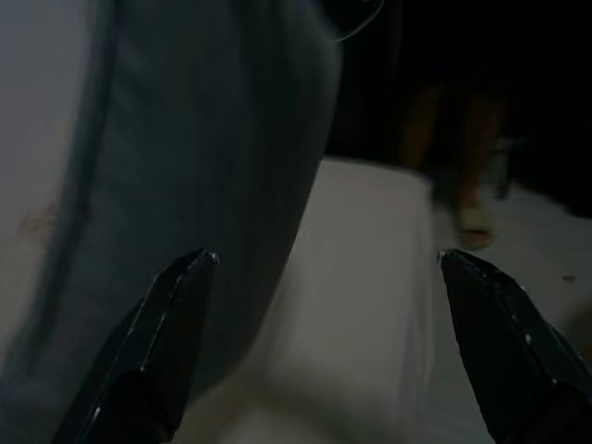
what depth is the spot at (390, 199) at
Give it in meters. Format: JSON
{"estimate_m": 0.853}

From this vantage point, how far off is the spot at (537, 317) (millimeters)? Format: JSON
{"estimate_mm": 78}

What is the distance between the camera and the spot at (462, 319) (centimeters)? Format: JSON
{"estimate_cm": 10.0}

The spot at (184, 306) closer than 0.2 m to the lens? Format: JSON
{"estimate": true}

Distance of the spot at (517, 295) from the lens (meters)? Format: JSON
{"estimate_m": 0.084}

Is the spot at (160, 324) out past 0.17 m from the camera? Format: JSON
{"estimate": false}

